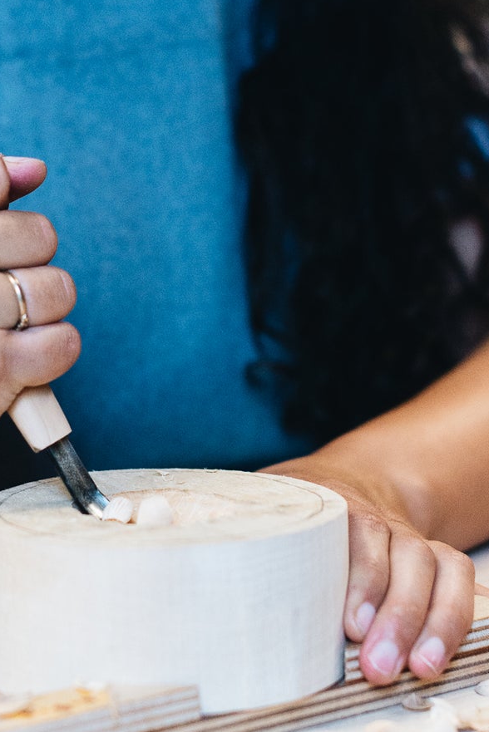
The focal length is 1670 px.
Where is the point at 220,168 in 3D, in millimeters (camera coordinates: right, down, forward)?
(-15, -128, 1079)

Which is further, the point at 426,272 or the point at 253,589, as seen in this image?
the point at 426,272

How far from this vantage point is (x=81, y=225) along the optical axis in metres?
1.01

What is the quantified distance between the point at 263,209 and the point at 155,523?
0.47 m

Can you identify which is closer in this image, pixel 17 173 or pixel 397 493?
pixel 17 173

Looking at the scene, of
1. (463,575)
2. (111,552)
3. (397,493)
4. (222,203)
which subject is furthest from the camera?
(222,203)

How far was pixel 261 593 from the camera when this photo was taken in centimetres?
65

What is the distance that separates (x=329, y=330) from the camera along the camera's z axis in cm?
112

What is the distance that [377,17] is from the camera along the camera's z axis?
1216 millimetres

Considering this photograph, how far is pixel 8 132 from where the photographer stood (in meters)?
0.97

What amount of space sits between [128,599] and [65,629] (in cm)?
3

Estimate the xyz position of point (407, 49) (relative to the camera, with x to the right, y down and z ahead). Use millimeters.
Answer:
(118, -230, 1214)

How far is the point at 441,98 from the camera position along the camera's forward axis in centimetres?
122

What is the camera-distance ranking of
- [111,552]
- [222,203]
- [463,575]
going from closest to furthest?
[111,552] → [463,575] → [222,203]

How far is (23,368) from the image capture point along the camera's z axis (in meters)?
0.71

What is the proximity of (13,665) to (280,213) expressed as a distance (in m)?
0.52

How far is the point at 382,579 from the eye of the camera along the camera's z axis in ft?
2.40

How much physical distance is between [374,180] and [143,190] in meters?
0.21

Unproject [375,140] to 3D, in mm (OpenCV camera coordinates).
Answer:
(93, -160, 1186)

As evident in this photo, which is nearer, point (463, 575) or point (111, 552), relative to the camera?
point (111, 552)

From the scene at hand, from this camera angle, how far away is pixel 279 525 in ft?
2.17

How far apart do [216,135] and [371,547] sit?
410 millimetres

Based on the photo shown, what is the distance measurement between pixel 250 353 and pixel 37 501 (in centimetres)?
41
